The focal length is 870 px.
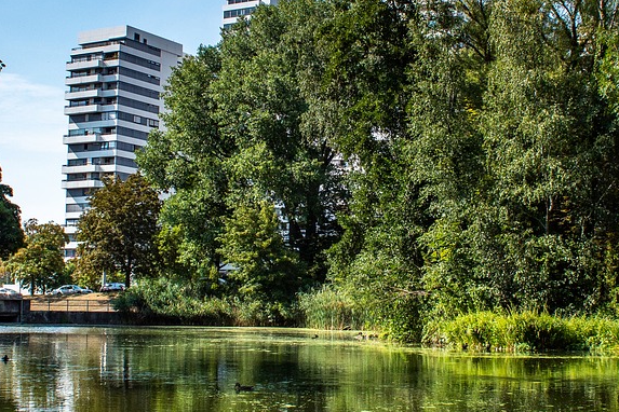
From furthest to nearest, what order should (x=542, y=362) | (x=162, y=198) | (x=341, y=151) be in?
1. (x=162, y=198)
2. (x=341, y=151)
3. (x=542, y=362)

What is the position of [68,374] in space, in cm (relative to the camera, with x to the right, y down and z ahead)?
(-543, 380, 1983)

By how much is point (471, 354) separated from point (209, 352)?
8.12 m

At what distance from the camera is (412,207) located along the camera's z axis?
105ft

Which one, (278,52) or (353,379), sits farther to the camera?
(278,52)

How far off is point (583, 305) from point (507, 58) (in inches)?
329

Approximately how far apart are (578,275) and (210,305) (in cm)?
2459

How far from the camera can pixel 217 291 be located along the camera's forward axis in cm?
4931

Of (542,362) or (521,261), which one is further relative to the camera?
(521,261)

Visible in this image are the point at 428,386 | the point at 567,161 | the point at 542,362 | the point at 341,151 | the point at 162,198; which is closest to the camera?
the point at 428,386

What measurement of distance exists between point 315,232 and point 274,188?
17.0 ft

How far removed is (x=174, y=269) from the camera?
5338cm

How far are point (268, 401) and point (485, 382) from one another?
16.7ft

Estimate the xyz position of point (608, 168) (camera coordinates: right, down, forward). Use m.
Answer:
(9.58, -1.21, 27.54)

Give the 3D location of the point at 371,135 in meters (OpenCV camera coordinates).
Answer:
(2.44, -2.81, 34.00)

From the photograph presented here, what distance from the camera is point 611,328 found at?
83.0 feet

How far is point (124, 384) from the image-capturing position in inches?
694

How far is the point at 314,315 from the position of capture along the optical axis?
42492mm

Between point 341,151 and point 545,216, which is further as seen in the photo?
point 341,151

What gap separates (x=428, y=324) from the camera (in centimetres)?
2976

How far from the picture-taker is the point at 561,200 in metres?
28.7

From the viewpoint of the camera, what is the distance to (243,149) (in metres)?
47.2

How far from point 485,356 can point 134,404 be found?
42.5 feet
